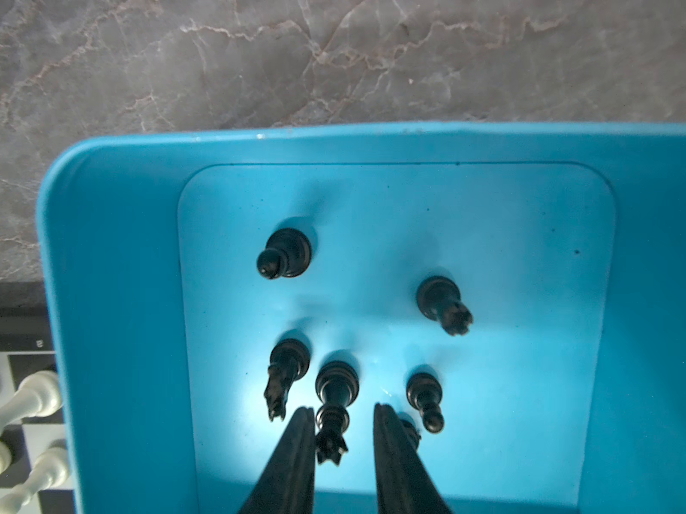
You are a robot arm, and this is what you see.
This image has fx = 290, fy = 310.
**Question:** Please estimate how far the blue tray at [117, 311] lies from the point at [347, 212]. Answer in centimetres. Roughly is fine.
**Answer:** 9 cm.

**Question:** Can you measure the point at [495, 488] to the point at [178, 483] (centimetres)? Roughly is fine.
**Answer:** 14 cm.

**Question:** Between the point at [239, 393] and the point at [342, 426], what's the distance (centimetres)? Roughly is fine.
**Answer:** 5 cm.

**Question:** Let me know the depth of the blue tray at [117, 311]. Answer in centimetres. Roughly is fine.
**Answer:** 9 cm.

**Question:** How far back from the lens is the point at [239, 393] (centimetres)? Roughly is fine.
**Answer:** 14 cm.

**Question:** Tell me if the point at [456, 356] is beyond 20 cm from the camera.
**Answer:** No.

